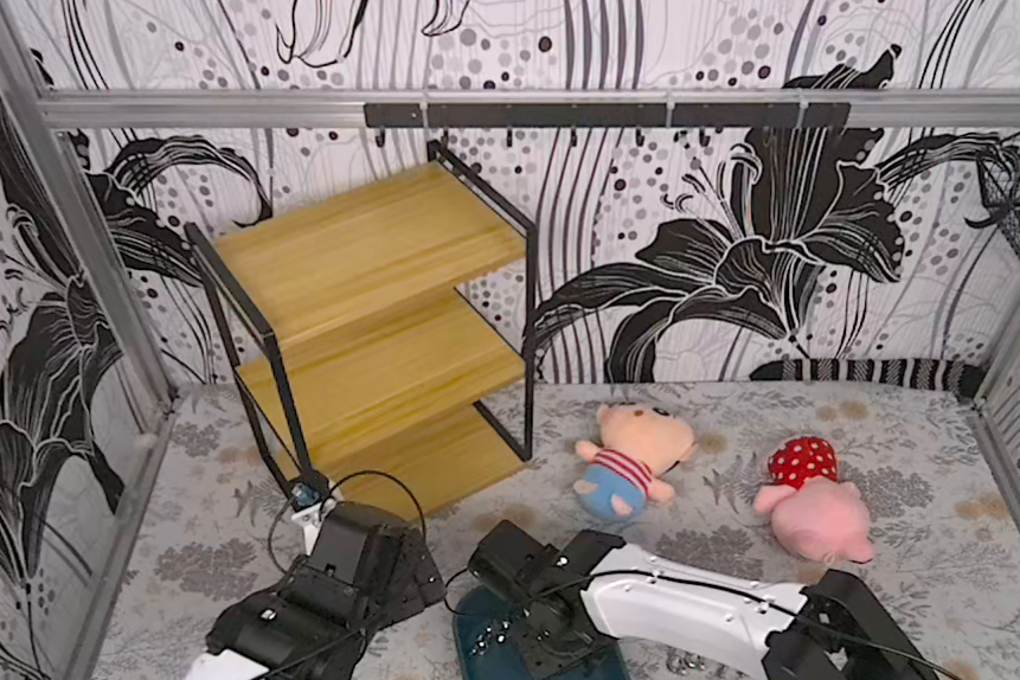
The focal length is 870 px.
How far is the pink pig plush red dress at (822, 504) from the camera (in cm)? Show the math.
Edge pixels: (769, 451), (874, 557)
Actual span ~ 18.5 cm
Apparent span = sqrt((874 - 769)**2 + (557 - 451)**2) = 149 px
Distance = focal length * actual span / apparent span = 870 * 18.5 / 149 = 108.0 cm
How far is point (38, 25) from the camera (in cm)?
88.0
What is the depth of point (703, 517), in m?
1.096
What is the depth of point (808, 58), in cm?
91.9
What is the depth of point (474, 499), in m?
1.120
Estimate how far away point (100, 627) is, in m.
1.024
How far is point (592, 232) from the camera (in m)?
1.094
